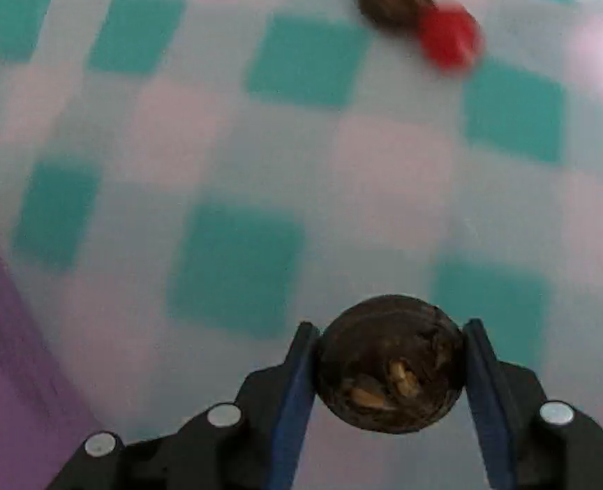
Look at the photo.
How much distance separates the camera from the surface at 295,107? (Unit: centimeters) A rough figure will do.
21 centimeters
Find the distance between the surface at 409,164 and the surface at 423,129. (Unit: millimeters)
21 millimeters
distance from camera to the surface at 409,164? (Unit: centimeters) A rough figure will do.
20 centimeters
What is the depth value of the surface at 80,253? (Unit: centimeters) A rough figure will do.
21 centimeters
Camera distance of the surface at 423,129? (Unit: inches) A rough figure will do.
8 inches
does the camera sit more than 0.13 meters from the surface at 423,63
yes
